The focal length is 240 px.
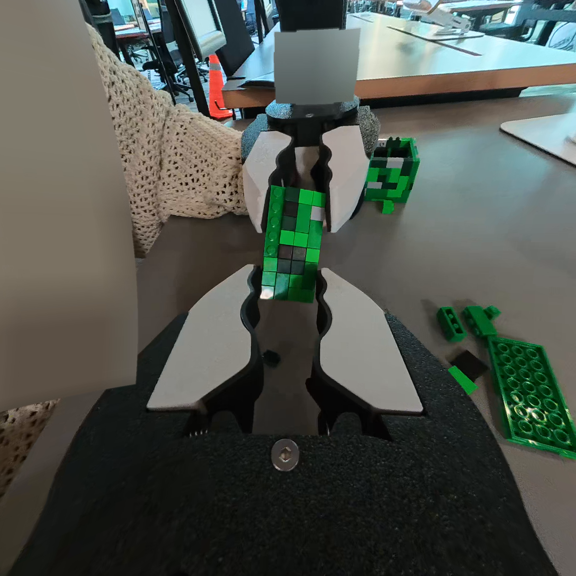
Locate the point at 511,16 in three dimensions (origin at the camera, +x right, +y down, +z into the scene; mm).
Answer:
(2658, -3237, 2880)

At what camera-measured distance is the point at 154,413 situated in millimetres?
60

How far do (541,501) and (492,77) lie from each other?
690 millimetres

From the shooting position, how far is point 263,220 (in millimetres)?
138

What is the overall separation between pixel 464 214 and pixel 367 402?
29.0 cm

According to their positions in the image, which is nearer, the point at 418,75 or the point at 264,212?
the point at 264,212

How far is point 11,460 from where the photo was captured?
0.197 metres

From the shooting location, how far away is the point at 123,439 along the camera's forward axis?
0.055m

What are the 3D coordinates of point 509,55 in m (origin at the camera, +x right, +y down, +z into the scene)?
(0.496, -0.520, 0.542)

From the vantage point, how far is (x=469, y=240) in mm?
241

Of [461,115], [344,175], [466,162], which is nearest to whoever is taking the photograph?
[344,175]

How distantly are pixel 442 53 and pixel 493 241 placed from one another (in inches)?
26.91

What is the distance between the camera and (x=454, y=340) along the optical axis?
171mm

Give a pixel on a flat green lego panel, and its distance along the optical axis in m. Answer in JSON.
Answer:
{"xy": [291, 246], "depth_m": 0.137}

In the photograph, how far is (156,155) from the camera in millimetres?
297

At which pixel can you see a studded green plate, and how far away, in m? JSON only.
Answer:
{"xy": [529, 396], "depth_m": 0.143}

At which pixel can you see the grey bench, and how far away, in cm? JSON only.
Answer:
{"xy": [467, 237], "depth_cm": 24.4}

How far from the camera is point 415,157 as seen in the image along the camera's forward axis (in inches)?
10.17

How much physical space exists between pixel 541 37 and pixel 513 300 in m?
3.280

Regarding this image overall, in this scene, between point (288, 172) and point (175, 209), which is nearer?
point (288, 172)
